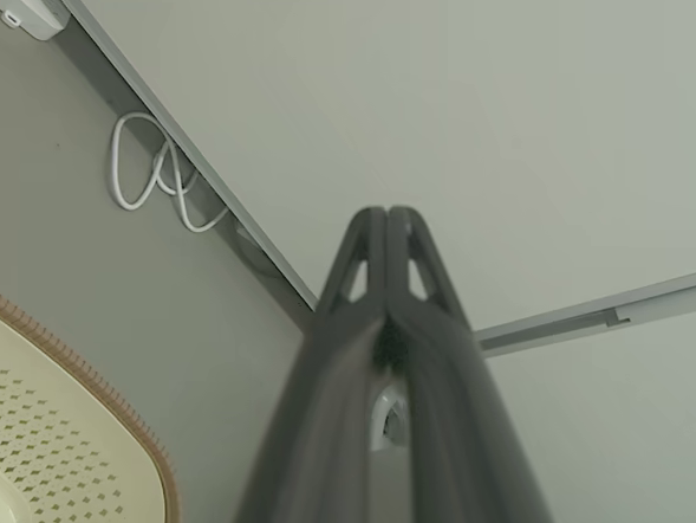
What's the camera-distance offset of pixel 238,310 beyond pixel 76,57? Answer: Approx. 15.6 centimeters
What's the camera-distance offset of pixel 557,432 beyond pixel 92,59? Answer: Approx. 32.3 centimeters
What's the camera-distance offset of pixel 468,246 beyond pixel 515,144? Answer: Approx. 12.4 centimeters
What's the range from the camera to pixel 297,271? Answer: Approx. 90.7 centimeters
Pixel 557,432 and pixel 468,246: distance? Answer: Approx. 48.0 centimeters
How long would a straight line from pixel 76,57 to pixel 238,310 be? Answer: Approx. 41.1 centimeters
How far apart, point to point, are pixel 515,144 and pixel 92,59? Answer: Approx. 56.4 centimeters
